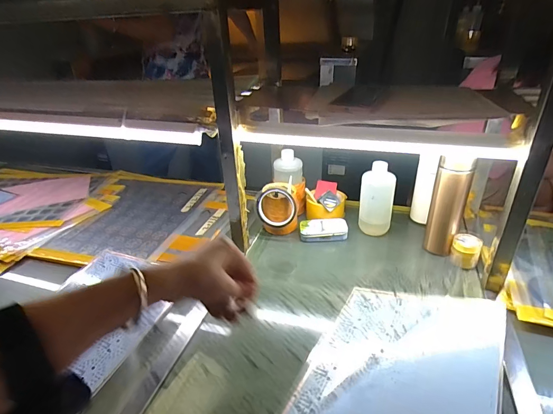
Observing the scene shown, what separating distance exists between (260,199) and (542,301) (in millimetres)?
569

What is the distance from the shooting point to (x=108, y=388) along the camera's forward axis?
499 mm

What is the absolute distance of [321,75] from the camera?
1.668m

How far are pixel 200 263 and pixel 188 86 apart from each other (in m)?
1.902

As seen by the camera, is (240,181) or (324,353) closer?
(324,353)

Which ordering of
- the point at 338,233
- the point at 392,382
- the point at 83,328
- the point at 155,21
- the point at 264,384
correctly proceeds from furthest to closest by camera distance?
the point at 155,21, the point at 338,233, the point at 392,382, the point at 264,384, the point at 83,328

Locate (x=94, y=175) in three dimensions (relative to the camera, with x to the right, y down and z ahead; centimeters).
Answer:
(-62.9, -11.0, 118.1)

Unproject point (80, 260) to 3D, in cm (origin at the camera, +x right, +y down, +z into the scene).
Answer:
(-45.6, 12.4, 79.6)

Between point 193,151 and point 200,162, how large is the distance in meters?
0.088

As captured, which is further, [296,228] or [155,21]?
[155,21]

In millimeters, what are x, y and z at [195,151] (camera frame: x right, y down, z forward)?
(-454, -311, 1927)

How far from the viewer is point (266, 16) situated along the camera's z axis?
77.8 centimetres

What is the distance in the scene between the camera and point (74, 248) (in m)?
0.824

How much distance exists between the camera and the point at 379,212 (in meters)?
0.788

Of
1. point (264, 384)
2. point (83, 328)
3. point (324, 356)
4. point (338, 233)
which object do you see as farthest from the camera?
point (338, 233)

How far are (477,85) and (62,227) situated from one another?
61.96 inches

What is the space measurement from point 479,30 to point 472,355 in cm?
216.1

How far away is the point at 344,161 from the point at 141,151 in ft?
3.553

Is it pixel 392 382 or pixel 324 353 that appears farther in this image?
pixel 324 353

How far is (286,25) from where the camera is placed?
2067 mm

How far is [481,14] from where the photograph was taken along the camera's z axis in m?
1.971

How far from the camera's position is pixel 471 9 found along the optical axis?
80.19 inches

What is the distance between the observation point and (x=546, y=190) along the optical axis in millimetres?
1458
